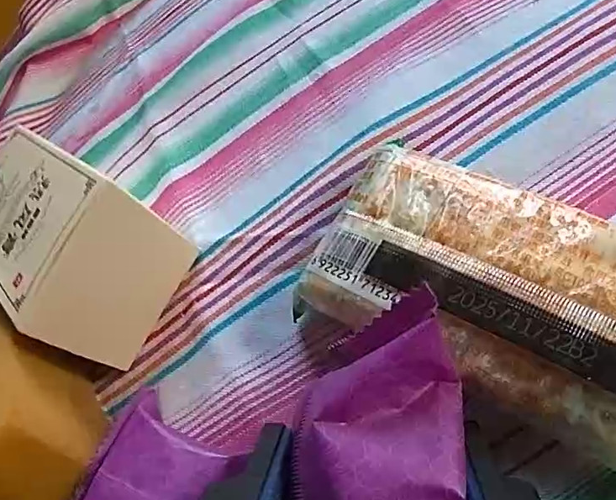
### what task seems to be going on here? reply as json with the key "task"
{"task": "picking up a purple packet"}

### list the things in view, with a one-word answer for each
box, packets, tablecloth, gripper

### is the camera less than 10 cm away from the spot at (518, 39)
No

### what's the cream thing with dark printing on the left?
it's a small cream box with a printed label.

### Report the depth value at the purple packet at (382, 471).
Roughly 8 cm

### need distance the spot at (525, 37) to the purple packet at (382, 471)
Roughly 14 cm

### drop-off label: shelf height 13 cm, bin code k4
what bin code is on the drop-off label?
bin code k4

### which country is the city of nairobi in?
nairobi is in kenya.

